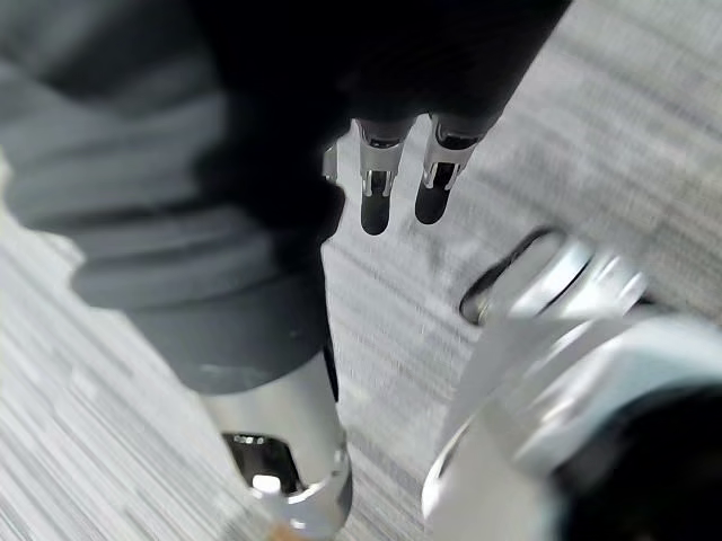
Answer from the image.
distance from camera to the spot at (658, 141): 45.5 cm
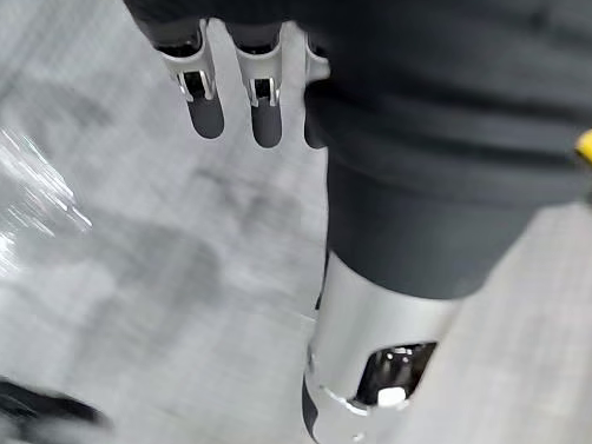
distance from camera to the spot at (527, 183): 6.6 cm
